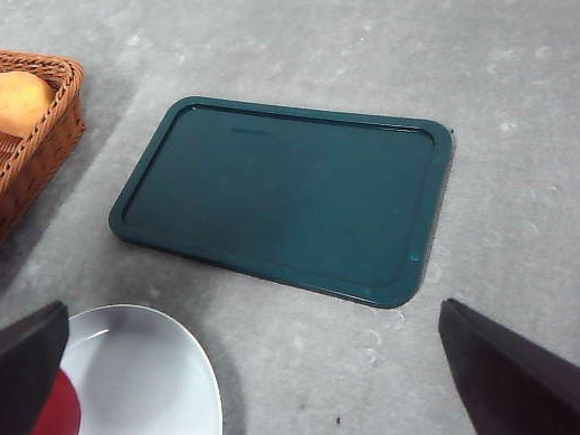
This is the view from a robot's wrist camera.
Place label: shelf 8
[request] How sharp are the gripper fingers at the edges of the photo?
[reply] Blurry and out of focus.
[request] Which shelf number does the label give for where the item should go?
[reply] The label says it should go on shelf 8.
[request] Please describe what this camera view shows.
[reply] A dark green rectangular tray lies on a mottled grey surface. A brown woven basket holding a yellow-orange item is partly visible at the left, and a pale round dish with something red by it is at the lower left. Two dark gripper fingers show at the sides near the bottom.
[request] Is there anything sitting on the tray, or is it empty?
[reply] The tray is empty.
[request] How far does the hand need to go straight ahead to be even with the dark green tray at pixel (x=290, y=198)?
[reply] approximately 28.0 centimeters
